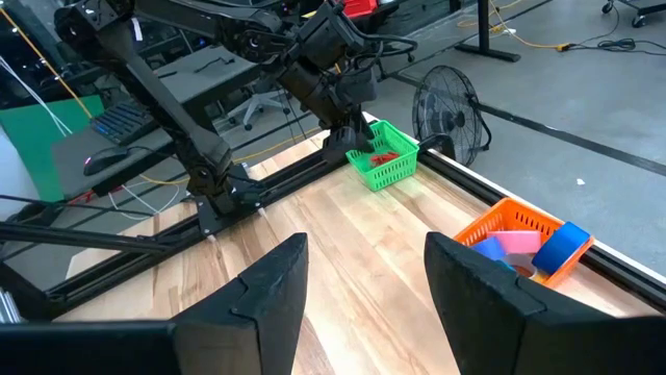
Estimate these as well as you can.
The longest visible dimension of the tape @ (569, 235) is 5.6 cm.
